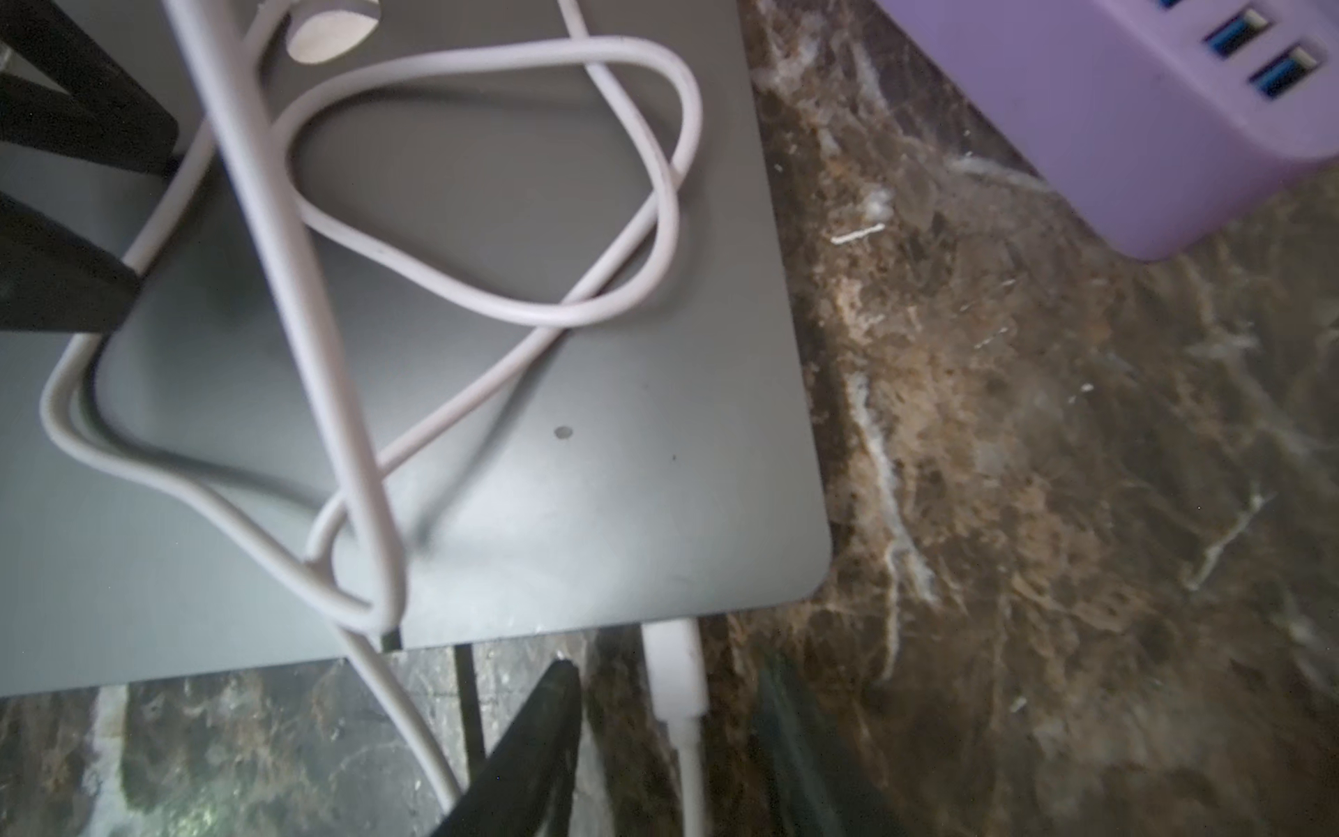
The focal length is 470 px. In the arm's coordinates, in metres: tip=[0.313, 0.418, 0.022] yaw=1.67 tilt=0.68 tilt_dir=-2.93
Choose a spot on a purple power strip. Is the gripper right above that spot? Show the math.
Purple power strip: pixel (1169, 106)
Spot straight below the gripper: (670, 682)
Gap right in the picture ≈ 0.090 m
Gap up in the picture ≈ 0.097 m
Picture right, in the arm's axes = (cos(yaw), sin(yaw)) = (cos(1.67), sin(1.67)) = (-0.099, 0.995)
Picture up, in the arm's axes = (-sin(yaw), cos(yaw)) = (-0.995, -0.099)
Move = gap right · picture right + gap up · picture up = 0.090 · (-0.099, 0.995) + 0.097 · (-0.995, -0.099) = (-0.105, 0.080) m
Goal = tip + move = (0.313, 0.418) + (-0.105, 0.080) = (0.208, 0.498) m
Distance to move = √((-0.105)² + 0.080²) = 0.132 m
Lined up (within 0.02 m)? 0.132 ≥ 0.02, so no
